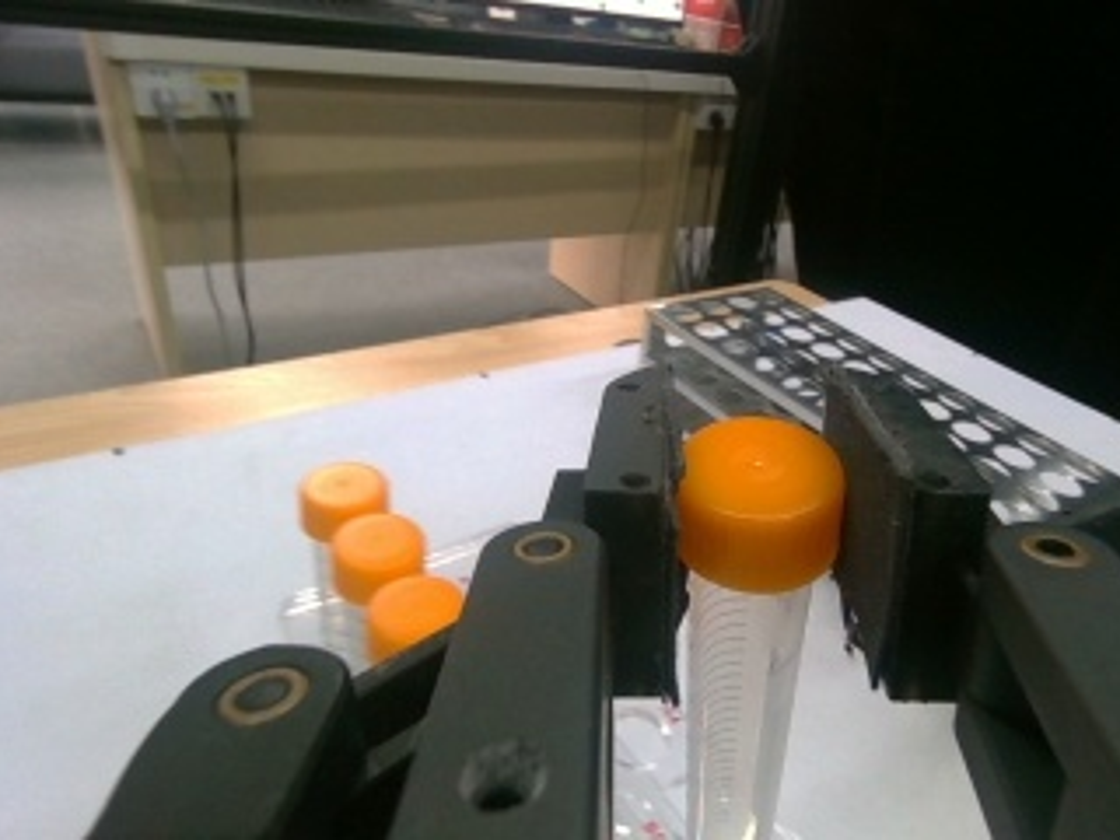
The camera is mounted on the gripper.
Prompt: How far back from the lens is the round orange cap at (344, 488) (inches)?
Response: 7.4 inches

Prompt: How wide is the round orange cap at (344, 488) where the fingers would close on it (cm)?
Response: 2.0 centimeters

